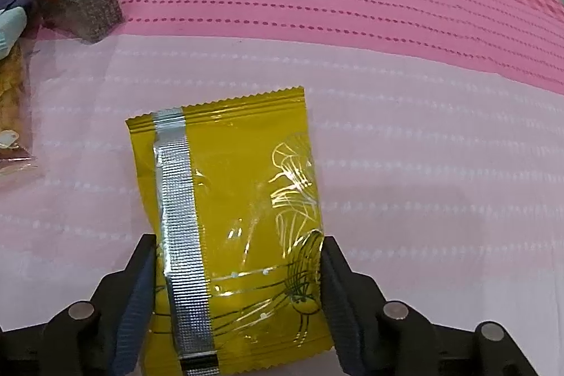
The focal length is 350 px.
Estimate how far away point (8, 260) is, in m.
0.12
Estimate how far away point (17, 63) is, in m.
0.16
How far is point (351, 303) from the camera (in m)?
0.08
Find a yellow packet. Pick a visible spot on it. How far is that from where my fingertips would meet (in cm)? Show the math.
Where the fingertips would meet: pixel (240, 251), depth ≈ 12.9 cm
Yellow packet: pixel (225, 175), depth ≈ 11.5 cm
Forward = object depth − fingertip depth = 11.5 − 12.9 = -1.4 cm
Right of the fingertips ≈ -0.5 cm
Down from the fingertips ≈ -3.0 cm
Distance = √(forward² + right² + down²) = √((-1.4)² + (-0.5)² + (-3.0)²) = 3.3 cm
